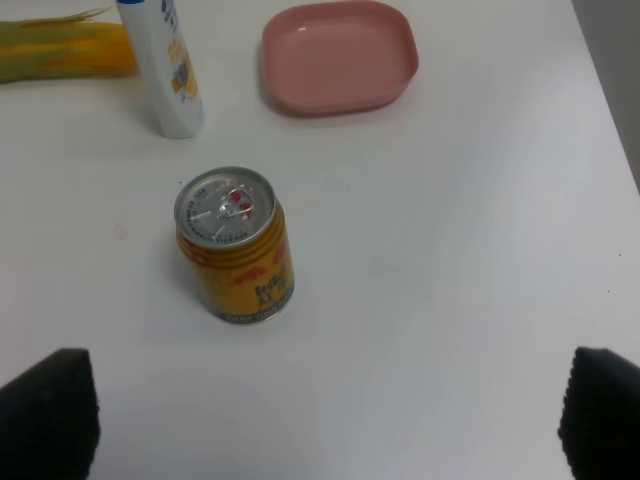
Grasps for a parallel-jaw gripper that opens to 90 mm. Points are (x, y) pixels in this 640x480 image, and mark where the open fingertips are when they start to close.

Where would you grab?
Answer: [[166, 259], [301, 221]]

